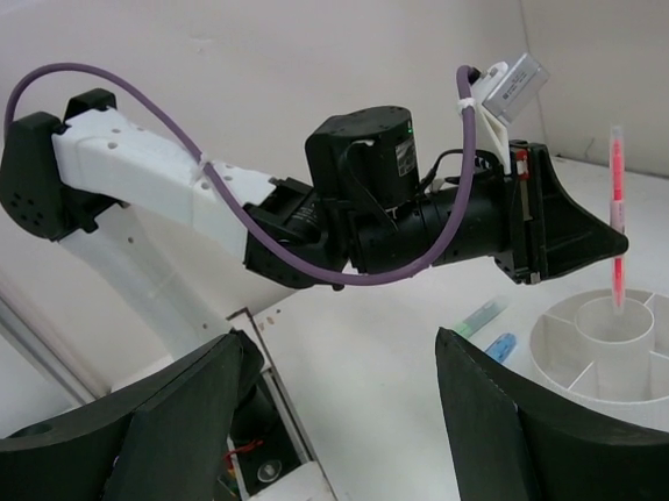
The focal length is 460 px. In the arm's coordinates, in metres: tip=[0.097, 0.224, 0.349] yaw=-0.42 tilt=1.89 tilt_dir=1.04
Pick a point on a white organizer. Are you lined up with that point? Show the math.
White organizer: pixel (637, 366)
Where the gripper would land, going straight down: below the picture
Gap right in the picture ≈ 0.176 m
Gap up in the picture ≈ 0.178 m
Picture right, in the arm's axes = (cos(yaw), sin(yaw)) = (cos(-0.42), sin(-0.42)) = (0.913, -0.408)
Picture up, in the arm's axes = (-sin(yaw), cos(yaw)) = (0.408, 0.913)
Move = gap right × picture right + gap up × picture up = 0.176 × (0.913, -0.408) + 0.178 × (0.408, 0.913) = (0.233, 0.091) m
Target = tip + move = (0.097, 0.224) + (0.233, 0.091) = (0.330, 0.315) m
Length of the move = √(0.233² + 0.091²) = 0.250 m
Lined up (within 0.02 m)? 0.250 ≥ 0.02, so no
